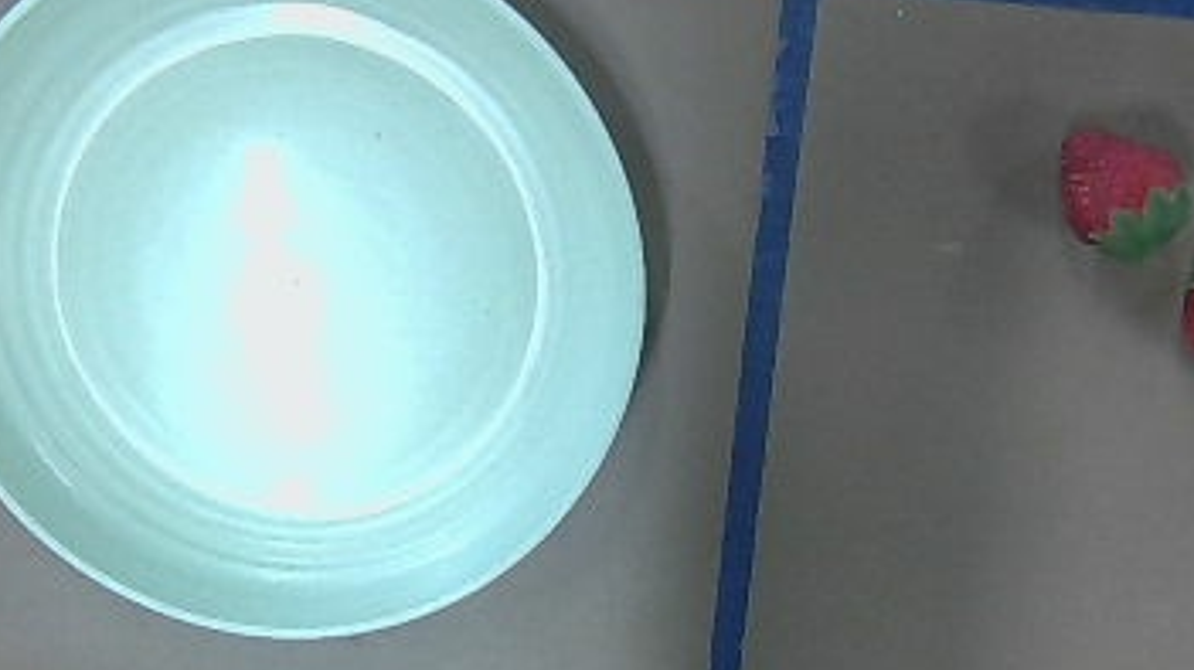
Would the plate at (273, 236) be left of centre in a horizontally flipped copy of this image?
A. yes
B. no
B
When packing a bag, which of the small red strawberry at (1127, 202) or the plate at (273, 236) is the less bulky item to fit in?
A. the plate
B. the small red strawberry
B
